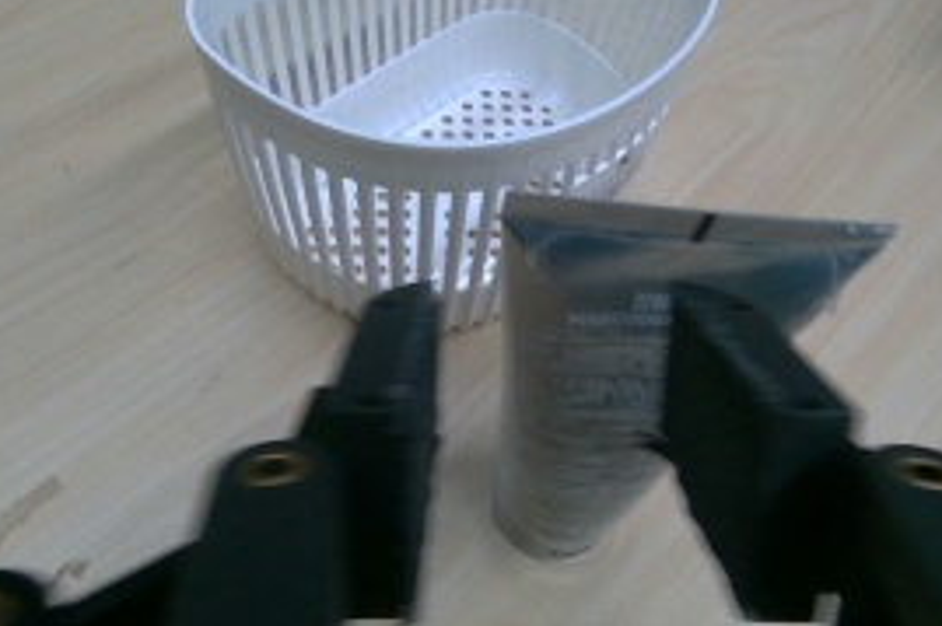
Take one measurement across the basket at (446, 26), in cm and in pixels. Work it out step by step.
Physical size: about 12.1 cm
Edges: (215, 101), (670, 101)
Apparent size = 670 - 215 = 455 px
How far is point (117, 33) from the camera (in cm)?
33.0
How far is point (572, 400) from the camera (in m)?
0.146
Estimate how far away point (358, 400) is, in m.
0.076
